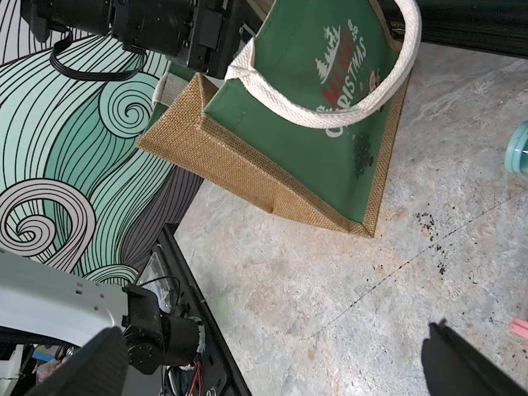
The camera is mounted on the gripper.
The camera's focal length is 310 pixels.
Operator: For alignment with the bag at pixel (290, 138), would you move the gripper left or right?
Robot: right
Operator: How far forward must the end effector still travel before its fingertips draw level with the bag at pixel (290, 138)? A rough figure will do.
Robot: roughly 0.20 metres
